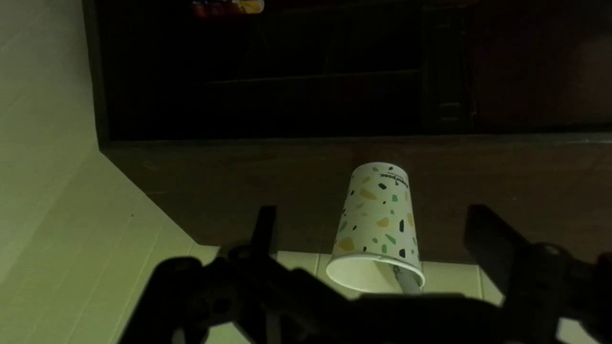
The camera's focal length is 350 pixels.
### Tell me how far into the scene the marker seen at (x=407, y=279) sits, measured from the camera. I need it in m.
0.319 m.

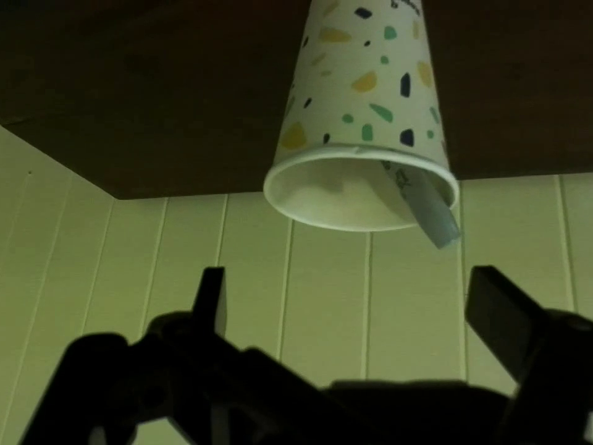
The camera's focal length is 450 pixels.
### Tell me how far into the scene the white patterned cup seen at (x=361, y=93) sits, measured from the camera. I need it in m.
0.194 m.

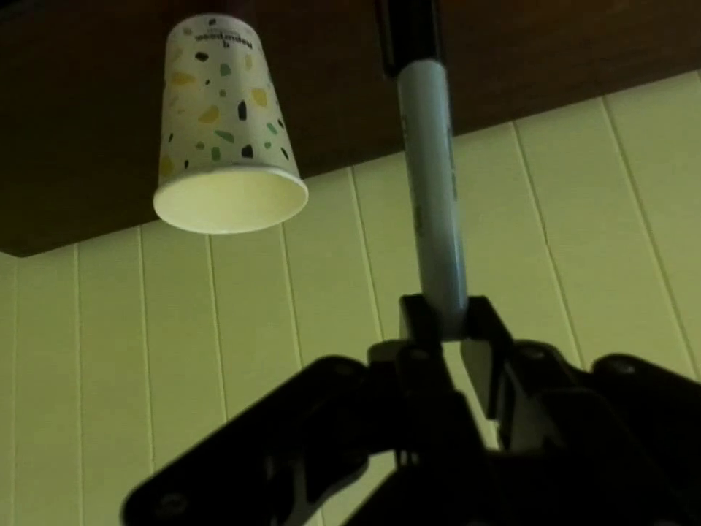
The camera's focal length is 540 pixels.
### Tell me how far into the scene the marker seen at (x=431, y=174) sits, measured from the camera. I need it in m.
0.147 m.

